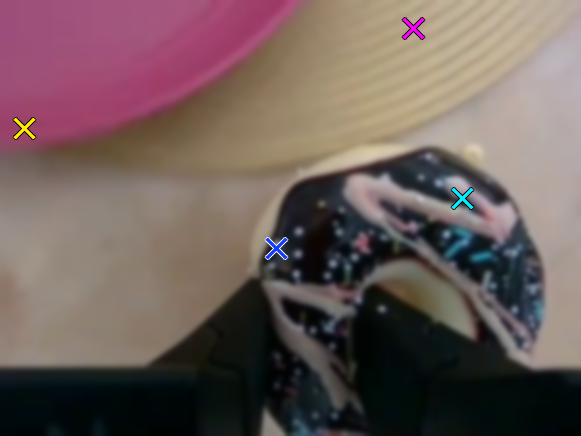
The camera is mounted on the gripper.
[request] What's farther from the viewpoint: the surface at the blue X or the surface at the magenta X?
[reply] The surface at the magenta X
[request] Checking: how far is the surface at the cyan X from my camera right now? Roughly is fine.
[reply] Roughly 9 centimetres
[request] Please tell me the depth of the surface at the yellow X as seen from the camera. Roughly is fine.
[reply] Roughly 9 centimetres
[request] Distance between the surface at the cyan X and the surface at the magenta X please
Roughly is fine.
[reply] Roughly 9 centimetres
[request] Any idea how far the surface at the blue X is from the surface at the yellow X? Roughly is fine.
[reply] Roughly 7 centimetres
